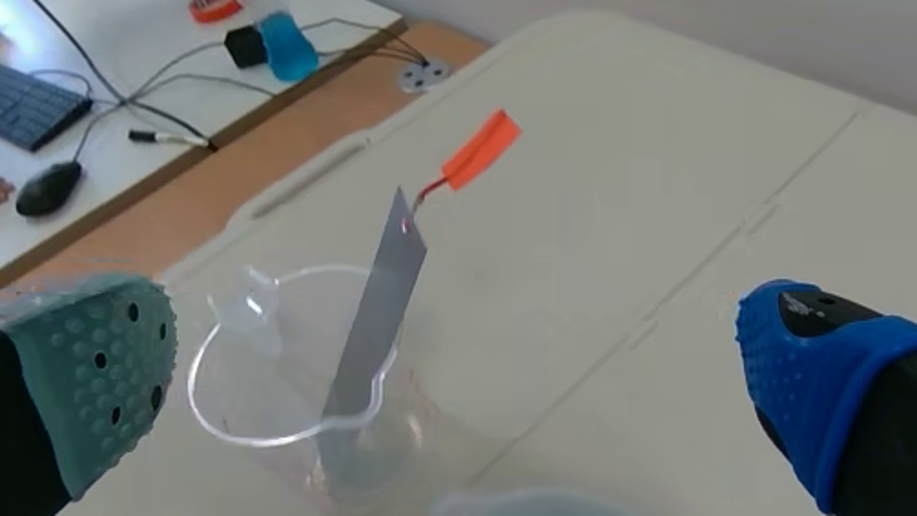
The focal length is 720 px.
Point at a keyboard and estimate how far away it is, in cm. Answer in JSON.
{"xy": [11, 104], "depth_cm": 110.0}
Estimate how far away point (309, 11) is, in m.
1.14
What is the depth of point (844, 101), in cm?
47.2
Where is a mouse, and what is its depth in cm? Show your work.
Pixel: (48, 190)
Edge pixels: (19, 214), (79, 164)
Apparent span = sqrt((79 - 19)**2 + (214 - 164)**2) = 78 px
True span ~ 9.8 cm
Depth = focal length * true span / apparent span = 720 * 9.8 / 78 = 90.5 cm
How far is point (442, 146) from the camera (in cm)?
51.4
